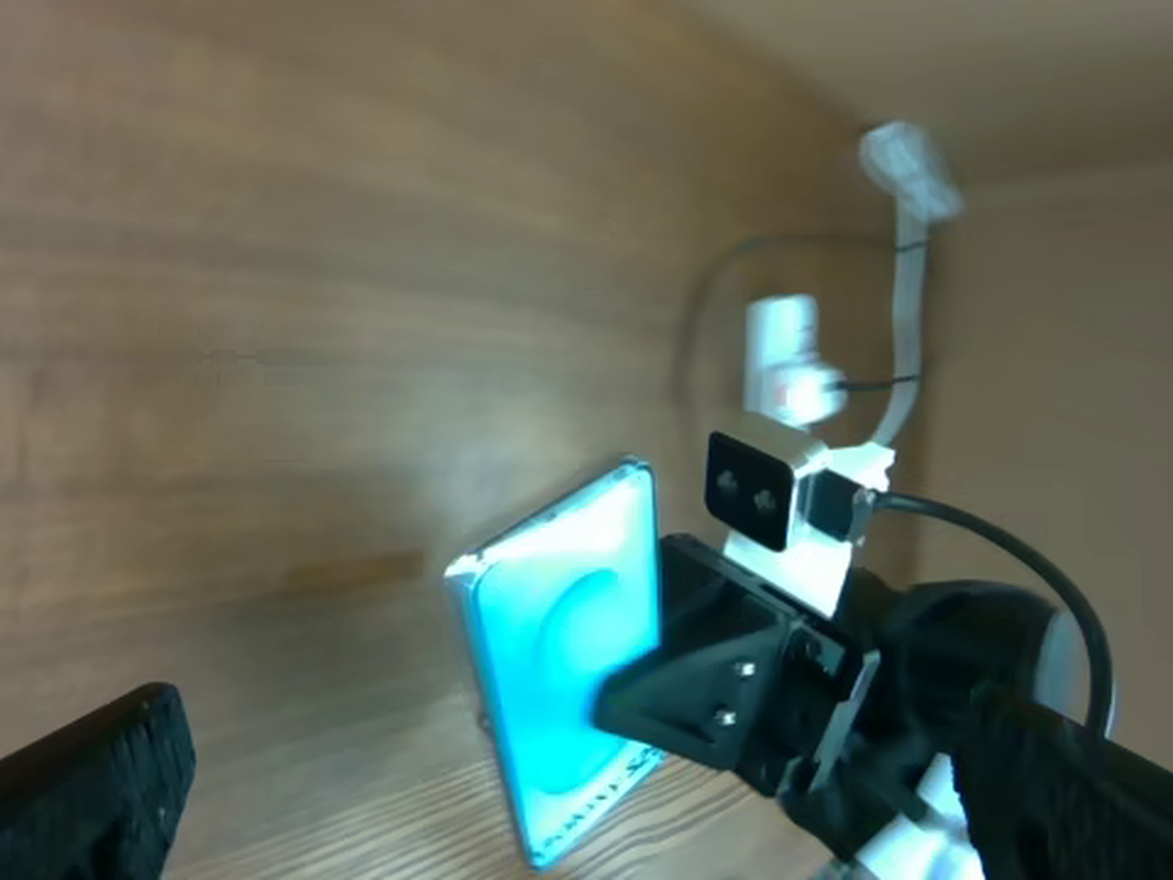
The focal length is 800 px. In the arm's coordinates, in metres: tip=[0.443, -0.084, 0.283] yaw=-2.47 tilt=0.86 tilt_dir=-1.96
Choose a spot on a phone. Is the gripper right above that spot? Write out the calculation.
Phone: pixel (555, 585)
Going straight down, the gripper lands at: (25, 481)
Gap right in the picture ~ 0.093 m
Gap up in the picture ~ -0.019 m
Picture right, in the arm's axes = (cos(yaw), sin(yaw)) = (cos(-2.47), sin(-2.47)) = (-0.783, -0.622)
Picture up, in the arm's axes = (-sin(yaw), cos(yaw)) = (0.622, -0.783)
Move = gap right * picture right + gap up * picture up = 0.093 * (-0.783, -0.622) + (-0.019) * (0.622, -0.783) = (-0.085, -0.043) m
New position = tip + move = (0.443, -0.084) + (-0.085, -0.043) = (0.358, -0.127) m
Length of the move = sqrt((-0.085)**2 + (-0.043)**2) = 0.095 m
Lined up (within 0.02 m)? 0.095 >= 0.02, so no
